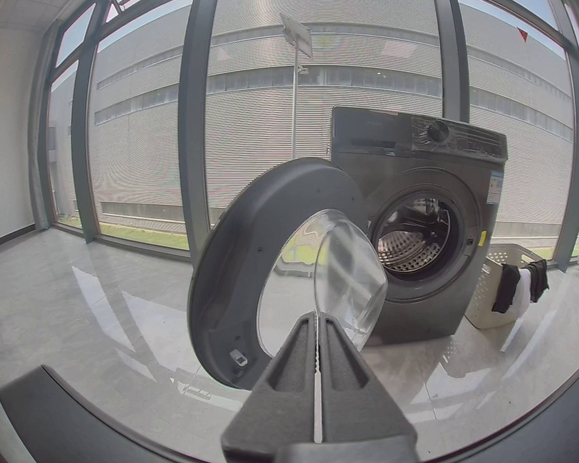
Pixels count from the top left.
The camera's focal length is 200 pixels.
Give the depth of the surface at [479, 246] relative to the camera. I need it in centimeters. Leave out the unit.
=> 49.8
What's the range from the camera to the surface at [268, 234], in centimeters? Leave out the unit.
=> 24.1
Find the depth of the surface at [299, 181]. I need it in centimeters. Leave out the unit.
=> 26.2
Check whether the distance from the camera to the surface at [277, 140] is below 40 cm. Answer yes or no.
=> no
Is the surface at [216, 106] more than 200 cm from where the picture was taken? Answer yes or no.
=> no
